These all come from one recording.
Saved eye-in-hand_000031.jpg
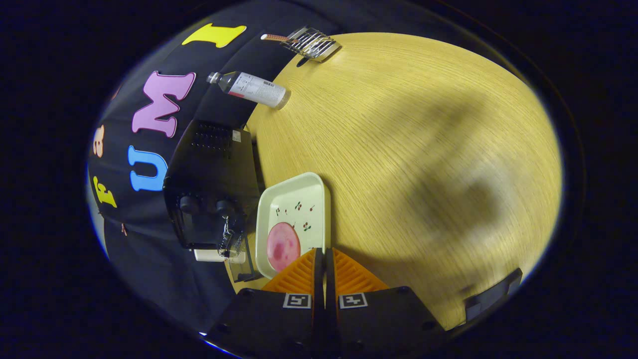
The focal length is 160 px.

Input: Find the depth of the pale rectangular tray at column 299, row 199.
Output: about 214 mm
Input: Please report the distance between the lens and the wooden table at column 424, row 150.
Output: about 116 mm
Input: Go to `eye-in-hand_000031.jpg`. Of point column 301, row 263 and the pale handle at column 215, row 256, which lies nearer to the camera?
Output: point column 301, row 263
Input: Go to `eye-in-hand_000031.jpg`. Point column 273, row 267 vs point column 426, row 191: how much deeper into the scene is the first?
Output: about 97 mm
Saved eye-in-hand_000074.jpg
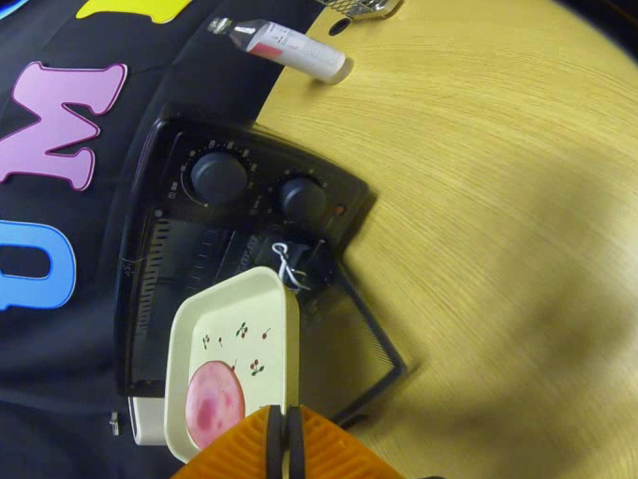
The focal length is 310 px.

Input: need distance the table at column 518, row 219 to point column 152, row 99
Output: about 704 mm
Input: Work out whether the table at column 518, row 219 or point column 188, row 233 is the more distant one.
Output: point column 188, row 233
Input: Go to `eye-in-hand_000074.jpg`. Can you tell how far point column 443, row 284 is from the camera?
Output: about 212 mm
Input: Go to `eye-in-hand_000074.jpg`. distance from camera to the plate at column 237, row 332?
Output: about 194 mm
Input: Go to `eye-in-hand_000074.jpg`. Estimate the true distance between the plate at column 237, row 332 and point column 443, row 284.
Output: about 153 mm
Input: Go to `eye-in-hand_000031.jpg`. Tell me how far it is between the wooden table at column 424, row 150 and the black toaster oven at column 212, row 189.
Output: about 281 mm
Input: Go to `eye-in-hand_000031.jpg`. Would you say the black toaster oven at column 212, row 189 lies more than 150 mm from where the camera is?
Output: yes
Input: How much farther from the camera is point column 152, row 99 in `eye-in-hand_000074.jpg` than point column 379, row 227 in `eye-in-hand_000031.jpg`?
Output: 405 mm
